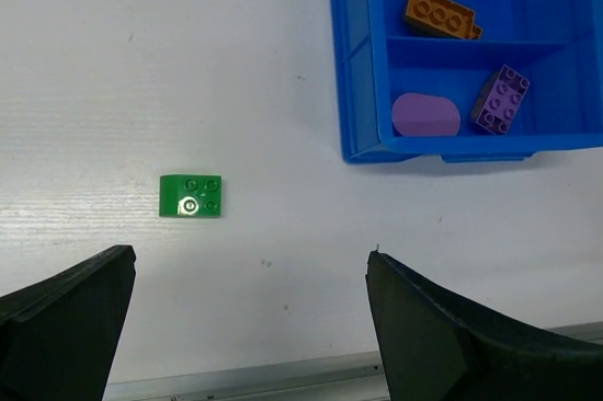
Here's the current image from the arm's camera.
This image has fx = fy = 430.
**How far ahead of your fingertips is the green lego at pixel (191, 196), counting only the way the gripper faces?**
About 5.3 inches.

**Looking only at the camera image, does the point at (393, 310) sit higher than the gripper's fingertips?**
No.

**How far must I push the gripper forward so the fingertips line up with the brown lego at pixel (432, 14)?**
About 11.2 inches.

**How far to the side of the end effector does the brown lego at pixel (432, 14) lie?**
Right by 5.8 inches.

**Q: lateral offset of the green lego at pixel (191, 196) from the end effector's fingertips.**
Left by 2.0 inches.

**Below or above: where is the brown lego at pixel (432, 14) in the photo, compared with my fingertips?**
Above.

